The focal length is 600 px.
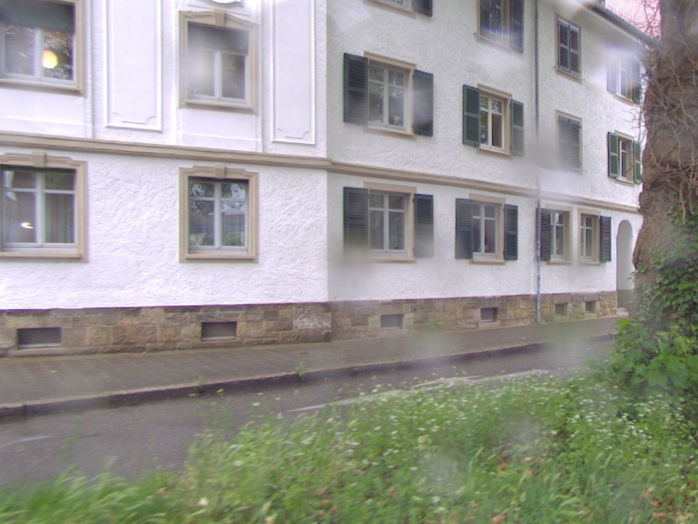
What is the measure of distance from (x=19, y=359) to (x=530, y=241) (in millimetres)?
12831

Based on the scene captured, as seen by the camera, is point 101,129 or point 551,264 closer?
point 101,129

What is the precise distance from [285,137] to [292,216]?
1.61 metres

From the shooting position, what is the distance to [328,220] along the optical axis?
537 inches

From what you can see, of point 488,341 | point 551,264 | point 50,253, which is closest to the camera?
point 50,253

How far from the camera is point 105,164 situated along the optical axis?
12.0 m

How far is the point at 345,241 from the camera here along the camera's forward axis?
13.8 metres

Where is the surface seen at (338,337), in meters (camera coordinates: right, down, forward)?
(-0.22, 1.63, 13.58)

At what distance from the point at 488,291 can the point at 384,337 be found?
397 centimetres

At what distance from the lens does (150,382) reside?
891 cm

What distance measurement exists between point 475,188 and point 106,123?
349 inches

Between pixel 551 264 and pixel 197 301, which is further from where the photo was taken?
pixel 551 264

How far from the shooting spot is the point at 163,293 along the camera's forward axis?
12.3 metres

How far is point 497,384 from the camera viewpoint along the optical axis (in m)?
16.3

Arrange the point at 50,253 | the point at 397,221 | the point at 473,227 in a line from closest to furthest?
1. the point at 50,253
2. the point at 397,221
3. the point at 473,227

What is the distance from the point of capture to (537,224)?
17572mm

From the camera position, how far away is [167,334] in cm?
1223

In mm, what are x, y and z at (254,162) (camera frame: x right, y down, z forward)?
(-1910, -1982, 12861)

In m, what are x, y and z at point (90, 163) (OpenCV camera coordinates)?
(-4.76, -1.77, 11.95)

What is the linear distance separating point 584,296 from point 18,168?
51.3ft

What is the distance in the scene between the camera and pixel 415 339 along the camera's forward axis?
13320 mm

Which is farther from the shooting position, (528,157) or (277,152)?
(528,157)

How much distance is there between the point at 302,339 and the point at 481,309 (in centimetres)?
543
